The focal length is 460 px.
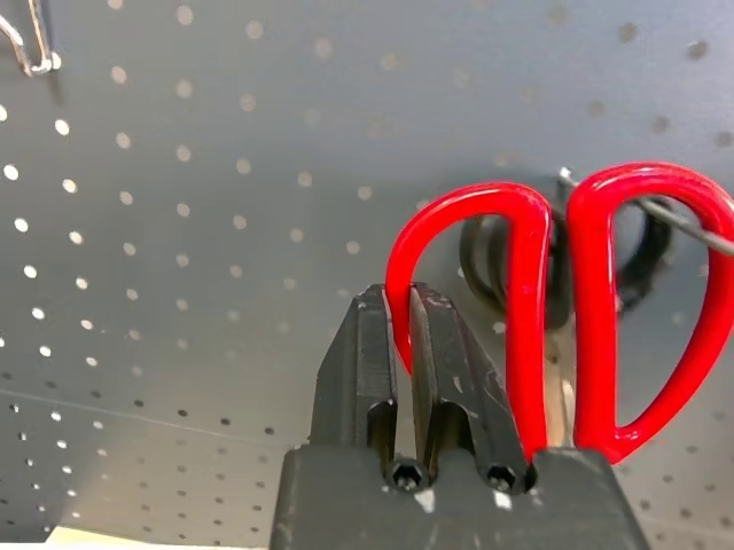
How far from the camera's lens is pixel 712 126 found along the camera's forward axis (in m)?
0.161

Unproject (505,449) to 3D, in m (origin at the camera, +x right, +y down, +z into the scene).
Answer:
(0.021, 0.026, 0.067)

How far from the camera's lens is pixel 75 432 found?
25.8cm

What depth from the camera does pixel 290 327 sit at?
214mm

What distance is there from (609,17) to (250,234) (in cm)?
15.2

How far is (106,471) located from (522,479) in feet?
0.951

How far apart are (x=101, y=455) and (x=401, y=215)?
23.0 centimetres

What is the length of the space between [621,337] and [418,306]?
5.69 inches

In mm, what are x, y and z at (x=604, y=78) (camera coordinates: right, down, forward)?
(83, -68, 156)

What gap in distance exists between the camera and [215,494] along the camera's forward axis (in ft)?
0.905

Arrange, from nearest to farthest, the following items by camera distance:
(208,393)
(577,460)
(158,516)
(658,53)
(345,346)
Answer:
(577,460) < (345,346) < (658,53) < (208,393) < (158,516)

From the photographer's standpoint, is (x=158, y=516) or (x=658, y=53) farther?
(x=158, y=516)

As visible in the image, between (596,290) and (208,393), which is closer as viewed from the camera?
(596,290)

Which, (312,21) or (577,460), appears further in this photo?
(312,21)

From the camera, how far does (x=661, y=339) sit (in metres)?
0.204

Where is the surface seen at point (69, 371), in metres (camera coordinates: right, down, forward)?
(-0.156, 0.051, 0.237)

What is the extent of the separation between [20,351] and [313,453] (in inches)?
9.48

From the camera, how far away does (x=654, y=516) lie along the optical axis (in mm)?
261

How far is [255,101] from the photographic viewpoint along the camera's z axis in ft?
0.552

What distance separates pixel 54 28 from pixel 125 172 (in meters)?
0.053

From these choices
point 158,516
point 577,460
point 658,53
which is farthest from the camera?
point 158,516

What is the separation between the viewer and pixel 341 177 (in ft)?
0.587

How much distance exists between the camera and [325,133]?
0.563 feet
